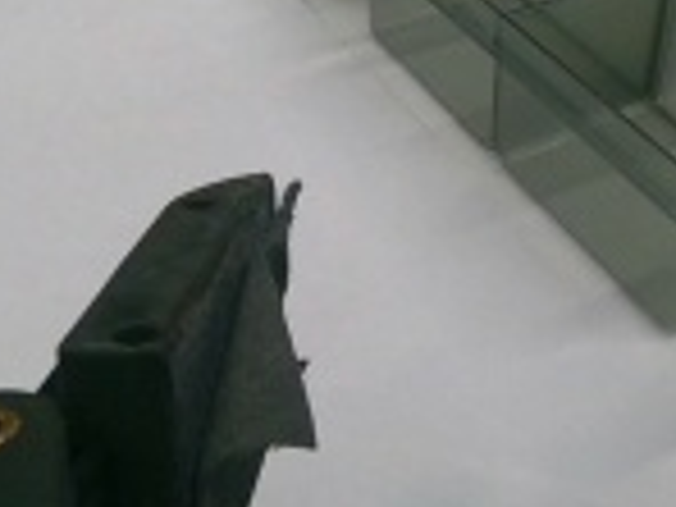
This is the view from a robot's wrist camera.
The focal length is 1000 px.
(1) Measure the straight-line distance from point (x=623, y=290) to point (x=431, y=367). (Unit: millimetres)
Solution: 44 mm
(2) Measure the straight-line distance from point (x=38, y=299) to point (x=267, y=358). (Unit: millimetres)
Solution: 128 mm
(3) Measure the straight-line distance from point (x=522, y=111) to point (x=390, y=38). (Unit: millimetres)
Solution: 61 mm
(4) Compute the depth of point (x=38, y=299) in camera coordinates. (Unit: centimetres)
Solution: 20.9 cm
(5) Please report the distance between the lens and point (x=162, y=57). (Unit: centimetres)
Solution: 26.8 cm
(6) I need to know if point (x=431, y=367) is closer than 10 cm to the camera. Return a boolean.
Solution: false
